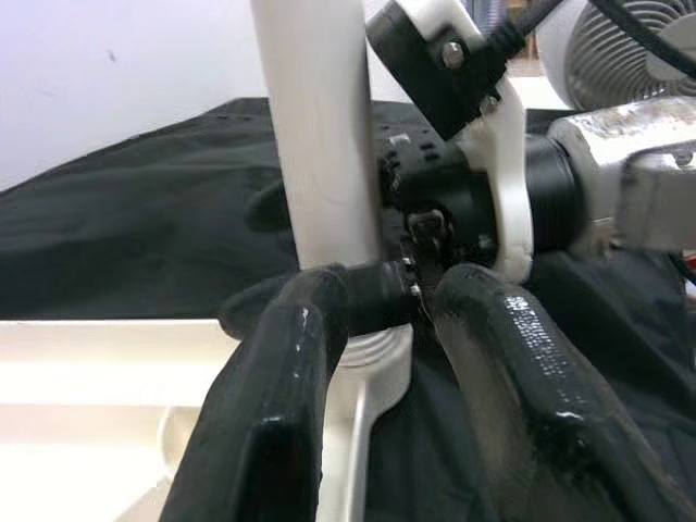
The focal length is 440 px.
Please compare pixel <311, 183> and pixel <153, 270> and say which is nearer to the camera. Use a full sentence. Of the two, pixel <311, 183> and pixel <153, 270>, the one nearest the camera is pixel <311, 183>.
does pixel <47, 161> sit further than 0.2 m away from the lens Yes.
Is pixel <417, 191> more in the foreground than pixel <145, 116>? Yes.
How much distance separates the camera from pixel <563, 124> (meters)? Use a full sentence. The distance between the lens and pixel <563, 124> is 0.173 m.
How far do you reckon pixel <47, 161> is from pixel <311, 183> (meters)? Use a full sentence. Pixel <47, 161> and pixel <311, 183> sit about 0.407 m from each other.
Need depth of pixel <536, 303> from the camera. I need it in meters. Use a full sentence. Relative to the camera, pixel <536, 303> sits at a depth of 0.072 m.
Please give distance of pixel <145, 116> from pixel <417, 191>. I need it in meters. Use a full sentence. The straight-line distance between pixel <145, 116> and pixel <417, 191> is 0.481 m.
